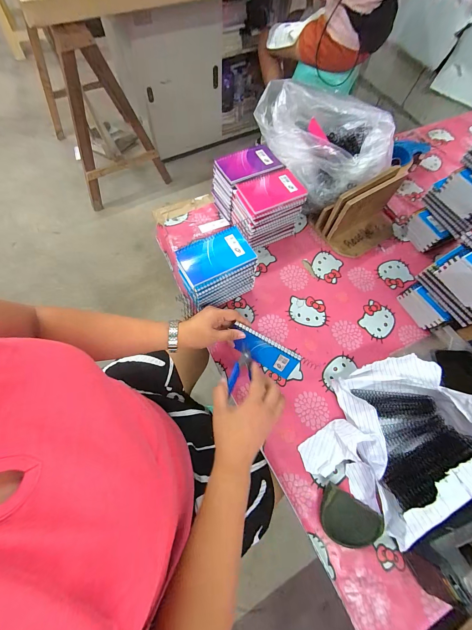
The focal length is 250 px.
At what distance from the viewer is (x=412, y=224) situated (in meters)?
0.631

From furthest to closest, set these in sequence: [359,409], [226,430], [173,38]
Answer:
[173,38] > [359,409] > [226,430]

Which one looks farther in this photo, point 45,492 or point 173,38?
point 173,38

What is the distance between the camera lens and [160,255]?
1361 mm

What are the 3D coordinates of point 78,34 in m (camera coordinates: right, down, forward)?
(-0.564, -1.005, 0.914)

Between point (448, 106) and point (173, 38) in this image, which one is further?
point (448, 106)

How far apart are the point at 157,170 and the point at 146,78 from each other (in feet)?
1.401

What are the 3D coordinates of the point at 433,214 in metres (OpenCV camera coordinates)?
(0.459, -0.235, 0.594)

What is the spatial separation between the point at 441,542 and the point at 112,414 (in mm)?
477

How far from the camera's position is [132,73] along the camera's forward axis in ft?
4.396

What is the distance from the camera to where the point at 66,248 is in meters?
1.418

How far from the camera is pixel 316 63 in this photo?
1154 millimetres

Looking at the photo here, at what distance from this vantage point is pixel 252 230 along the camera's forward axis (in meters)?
0.551

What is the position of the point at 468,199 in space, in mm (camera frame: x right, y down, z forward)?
(472, -233, 517)

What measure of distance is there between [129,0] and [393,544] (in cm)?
167.1

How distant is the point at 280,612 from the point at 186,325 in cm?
118.5

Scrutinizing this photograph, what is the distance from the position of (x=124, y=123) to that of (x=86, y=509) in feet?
7.361

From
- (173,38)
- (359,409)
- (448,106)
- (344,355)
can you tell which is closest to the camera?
(359,409)

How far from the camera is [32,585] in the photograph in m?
0.143

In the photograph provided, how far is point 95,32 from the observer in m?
1.099

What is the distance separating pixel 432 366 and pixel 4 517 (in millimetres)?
577

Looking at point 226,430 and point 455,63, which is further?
point 455,63

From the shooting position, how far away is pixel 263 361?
49.2 cm
